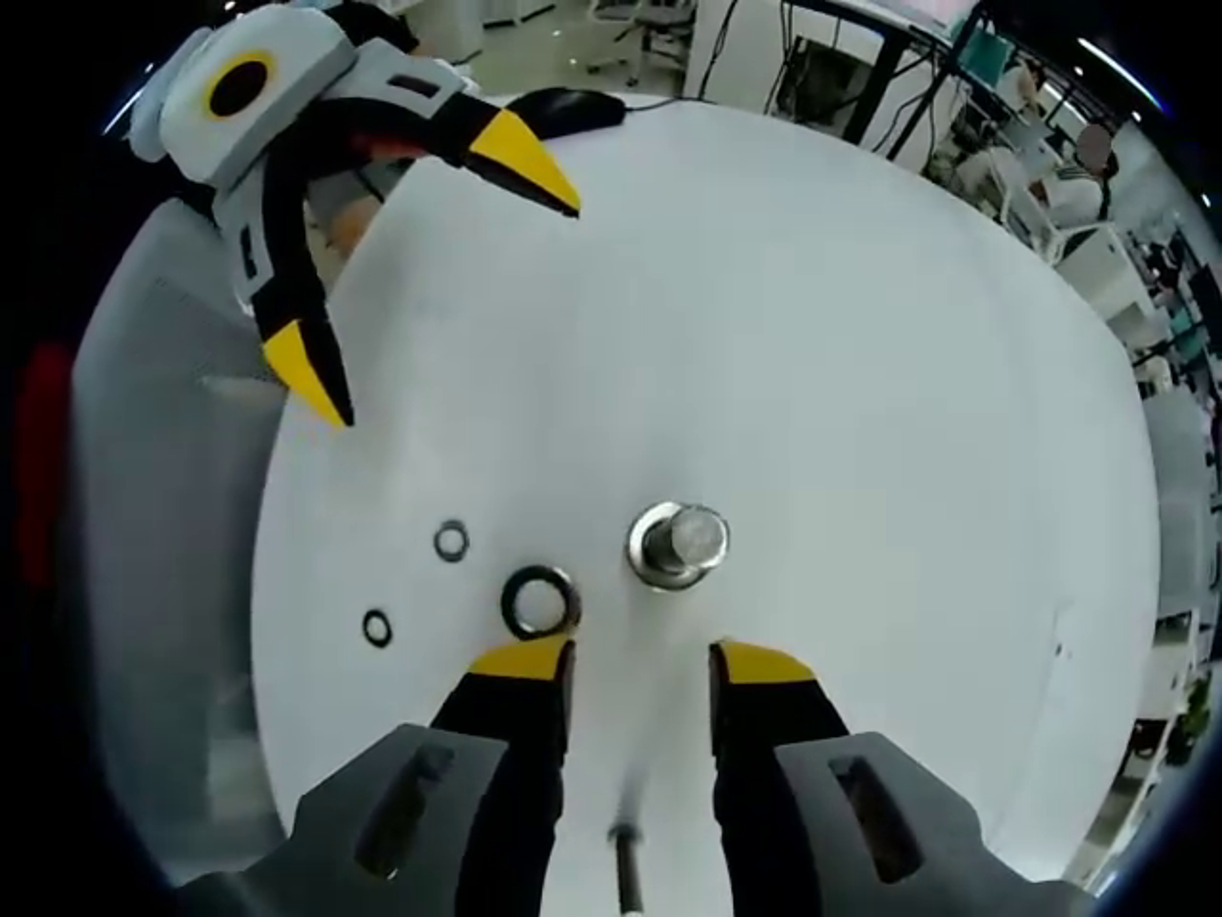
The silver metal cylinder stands 66 millimeters high.
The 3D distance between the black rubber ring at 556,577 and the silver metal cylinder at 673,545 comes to 77 millimeters.
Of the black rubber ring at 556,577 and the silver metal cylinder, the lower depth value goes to the silver metal cylinder.
